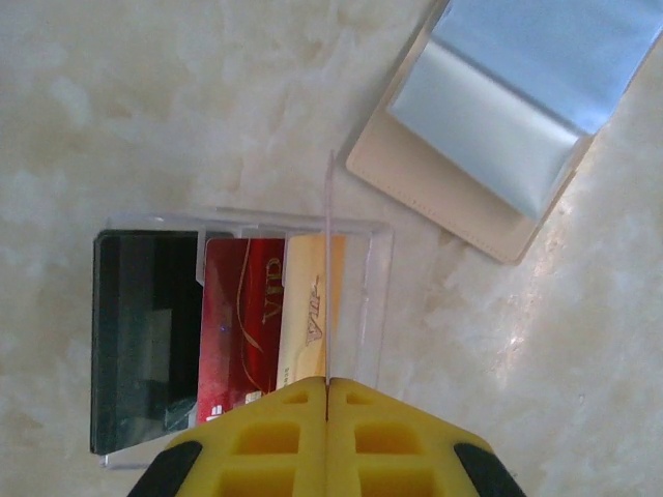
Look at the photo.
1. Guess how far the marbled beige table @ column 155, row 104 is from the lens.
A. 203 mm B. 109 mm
A
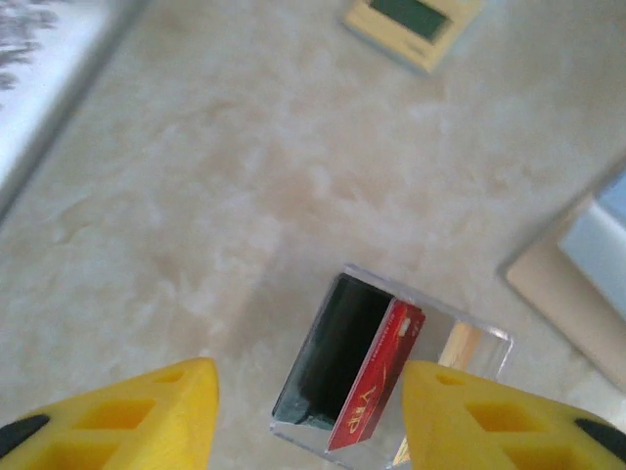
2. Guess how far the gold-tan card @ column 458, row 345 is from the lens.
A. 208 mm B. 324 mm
A
